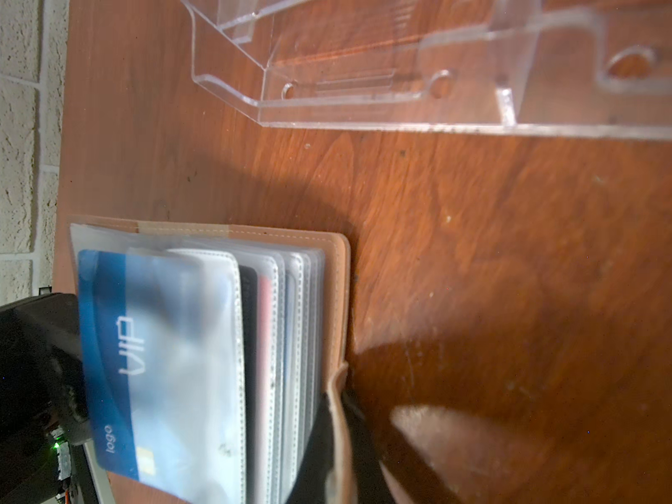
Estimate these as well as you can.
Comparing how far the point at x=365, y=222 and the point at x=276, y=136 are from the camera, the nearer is the point at x=365, y=222.
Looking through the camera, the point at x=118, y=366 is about 11.4 centimeters away.
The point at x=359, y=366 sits 9.4 centimeters from the camera.
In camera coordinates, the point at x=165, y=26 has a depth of 17.6 centimeters.
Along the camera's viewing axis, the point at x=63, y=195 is 39.3 centimeters out.
